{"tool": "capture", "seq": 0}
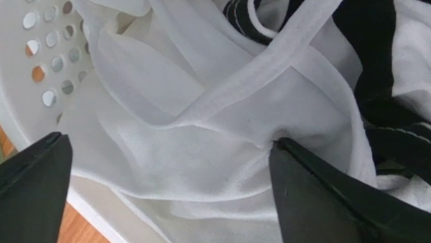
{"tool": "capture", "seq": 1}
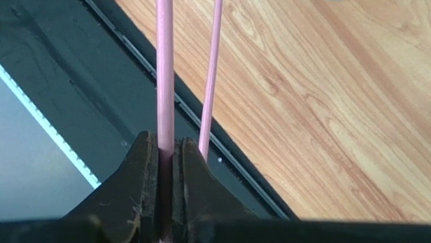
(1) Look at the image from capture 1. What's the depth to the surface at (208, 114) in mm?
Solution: 389 millimetres.
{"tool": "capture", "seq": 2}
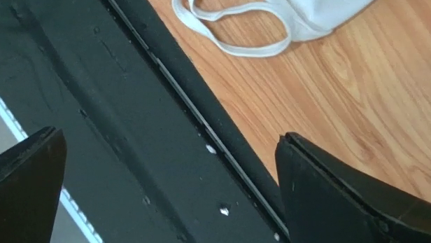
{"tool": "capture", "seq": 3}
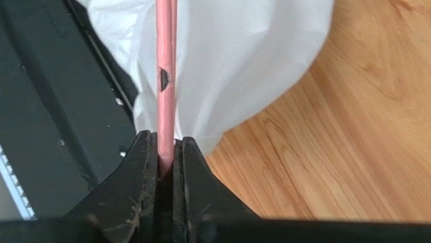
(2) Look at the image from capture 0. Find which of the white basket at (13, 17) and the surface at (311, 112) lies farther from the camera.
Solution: The white basket at (13, 17).
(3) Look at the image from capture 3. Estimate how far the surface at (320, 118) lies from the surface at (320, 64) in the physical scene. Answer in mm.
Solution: 42 millimetres.
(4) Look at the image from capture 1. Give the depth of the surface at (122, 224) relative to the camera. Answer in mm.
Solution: 77 millimetres.
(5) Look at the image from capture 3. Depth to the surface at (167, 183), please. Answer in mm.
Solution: 106 millimetres.
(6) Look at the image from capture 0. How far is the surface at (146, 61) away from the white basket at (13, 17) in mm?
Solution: 59 millimetres.
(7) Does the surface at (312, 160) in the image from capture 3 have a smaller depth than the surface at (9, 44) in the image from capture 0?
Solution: No.
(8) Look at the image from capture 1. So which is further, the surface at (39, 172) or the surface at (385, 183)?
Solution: The surface at (39, 172).
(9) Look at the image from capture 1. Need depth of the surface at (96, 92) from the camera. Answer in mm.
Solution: 422 millimetres.
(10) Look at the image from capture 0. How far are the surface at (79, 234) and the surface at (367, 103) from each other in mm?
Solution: 248 millimetres.
